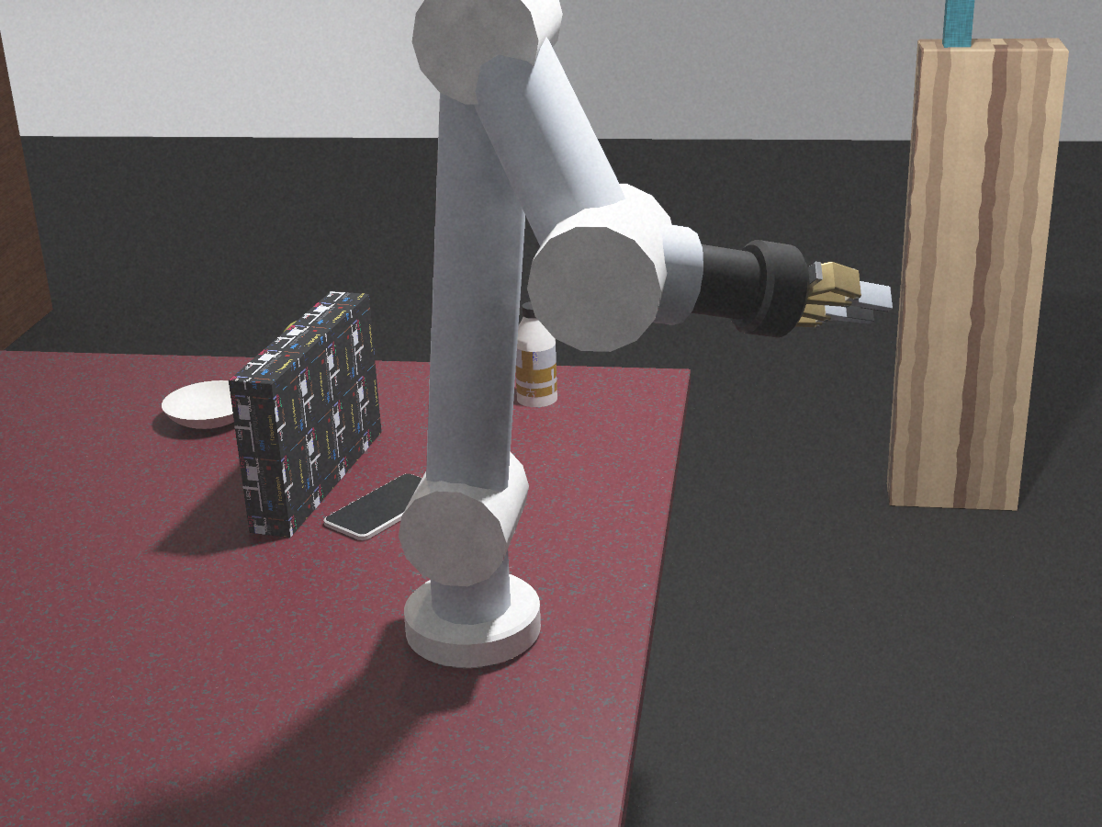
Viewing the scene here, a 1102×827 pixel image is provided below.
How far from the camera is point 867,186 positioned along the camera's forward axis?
18.582 ft

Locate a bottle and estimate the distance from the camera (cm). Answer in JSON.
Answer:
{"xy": [535, 362], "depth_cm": 201.0}

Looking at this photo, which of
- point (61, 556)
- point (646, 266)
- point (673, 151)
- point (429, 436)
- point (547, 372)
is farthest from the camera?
point (673, 151)

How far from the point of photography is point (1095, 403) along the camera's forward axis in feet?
12.753

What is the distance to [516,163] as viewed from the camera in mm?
1222

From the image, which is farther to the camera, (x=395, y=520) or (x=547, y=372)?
(x=547, y=372)

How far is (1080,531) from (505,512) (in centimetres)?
222.8

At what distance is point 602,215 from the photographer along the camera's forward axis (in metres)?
1.176

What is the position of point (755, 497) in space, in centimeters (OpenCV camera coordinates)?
(47.7, 19.6, 349.4)

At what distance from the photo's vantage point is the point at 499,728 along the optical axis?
140.1 cm

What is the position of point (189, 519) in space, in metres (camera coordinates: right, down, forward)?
(-0.431, 0.127, 1.786)

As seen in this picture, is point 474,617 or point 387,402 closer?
point 474,617

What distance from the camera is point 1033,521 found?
335.0 cm

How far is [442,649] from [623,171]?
465.7cm

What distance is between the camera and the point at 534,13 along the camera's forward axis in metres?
1.220

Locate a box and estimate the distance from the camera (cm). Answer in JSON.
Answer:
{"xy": [306, 412], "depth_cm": 174.8}

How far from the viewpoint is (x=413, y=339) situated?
444.4cm

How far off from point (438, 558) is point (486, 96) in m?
0.459

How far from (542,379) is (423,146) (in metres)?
4.551
